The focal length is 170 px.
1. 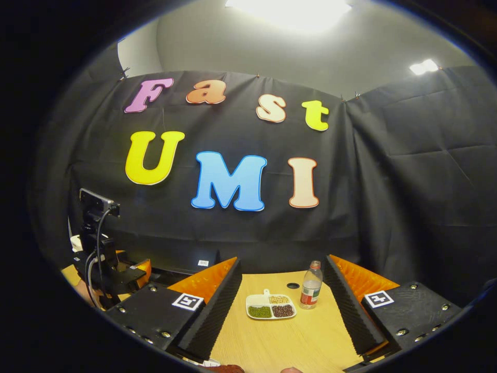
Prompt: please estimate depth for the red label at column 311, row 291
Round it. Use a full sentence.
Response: From the viewpoint of this photo, the red label at column 311, row 291 is 38 cm away.

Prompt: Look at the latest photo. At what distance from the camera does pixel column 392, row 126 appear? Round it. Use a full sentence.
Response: The estimated depth of pixel column 392, row 126 from the camera is 66 cm.

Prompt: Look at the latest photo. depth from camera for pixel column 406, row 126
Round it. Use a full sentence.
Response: Pixel column 406, row 126 has a depth from the camera of 57 cm.

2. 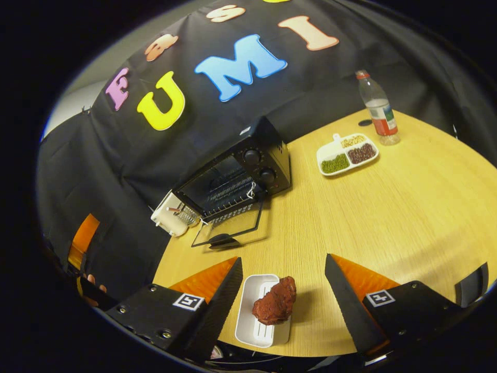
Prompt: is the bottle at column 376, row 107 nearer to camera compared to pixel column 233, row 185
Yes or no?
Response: Yes

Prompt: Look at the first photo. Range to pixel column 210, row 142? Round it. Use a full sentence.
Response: From where the picture was taken, pixel column 210, row 142 is about 81 cm away.

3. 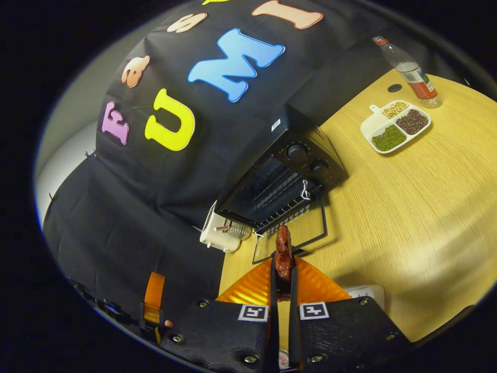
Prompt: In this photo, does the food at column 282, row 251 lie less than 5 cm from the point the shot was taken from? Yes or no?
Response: No

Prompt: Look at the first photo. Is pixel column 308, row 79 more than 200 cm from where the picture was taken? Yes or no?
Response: No

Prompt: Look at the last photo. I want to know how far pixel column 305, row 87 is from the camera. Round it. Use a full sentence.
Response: As far as I can tell, pixel column 305, row 87 is 50 cm from the camera.

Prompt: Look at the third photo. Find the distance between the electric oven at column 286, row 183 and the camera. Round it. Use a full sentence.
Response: The depth of the electric oven at column 286, row 183 is 51 cm.

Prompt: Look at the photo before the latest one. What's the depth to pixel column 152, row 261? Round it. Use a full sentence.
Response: The distance from the camera to pixel column 152, row 261 is 104 cm.

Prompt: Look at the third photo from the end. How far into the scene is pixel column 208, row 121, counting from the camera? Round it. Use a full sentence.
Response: The camera sees pixel column 208, row 121 at a depth of 83 cm.

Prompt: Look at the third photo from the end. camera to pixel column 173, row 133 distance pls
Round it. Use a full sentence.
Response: Measured from the camera, pixel column 173, row 133 is 80 cm away.

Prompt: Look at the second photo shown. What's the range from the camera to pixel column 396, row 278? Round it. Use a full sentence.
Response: The depth at pixel column 396, row 278 is 11 cm.

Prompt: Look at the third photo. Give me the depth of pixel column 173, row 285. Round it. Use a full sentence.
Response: The z-distance from the camera to pixel column 173, row 285 is 95 cm.

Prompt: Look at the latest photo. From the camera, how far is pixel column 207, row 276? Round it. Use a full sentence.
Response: Seen from the camera, pixel column 207, row 276 lies at a depth of 111 cm.

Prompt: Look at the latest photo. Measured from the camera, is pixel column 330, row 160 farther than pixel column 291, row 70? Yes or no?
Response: No

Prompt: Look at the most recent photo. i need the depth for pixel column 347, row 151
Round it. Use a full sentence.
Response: From where the picture was taken, pixel column 347, row 151 is about 37 cm away.

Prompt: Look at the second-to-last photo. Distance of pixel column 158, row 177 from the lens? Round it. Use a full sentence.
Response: Along the camera's viewing axis, pixel column 158, row 177 is 99 cm out.

